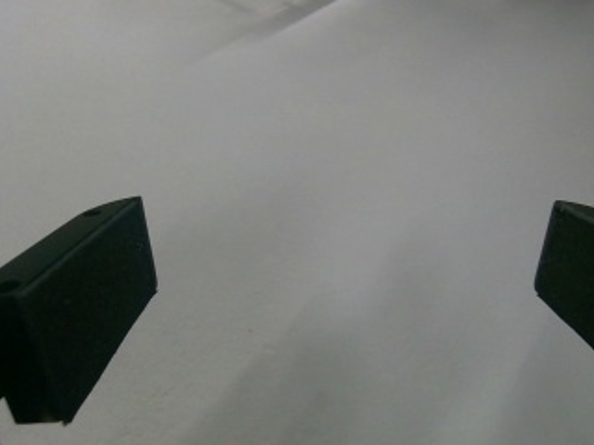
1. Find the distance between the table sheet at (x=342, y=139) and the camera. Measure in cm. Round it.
~21 cm
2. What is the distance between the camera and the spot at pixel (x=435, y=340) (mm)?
~143 mm
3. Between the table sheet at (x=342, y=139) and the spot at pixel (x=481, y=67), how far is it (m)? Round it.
~0.11 m
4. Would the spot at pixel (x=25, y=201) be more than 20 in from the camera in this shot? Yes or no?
no
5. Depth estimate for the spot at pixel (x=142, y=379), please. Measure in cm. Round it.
~14 cm
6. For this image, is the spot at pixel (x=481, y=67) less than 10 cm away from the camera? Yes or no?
no
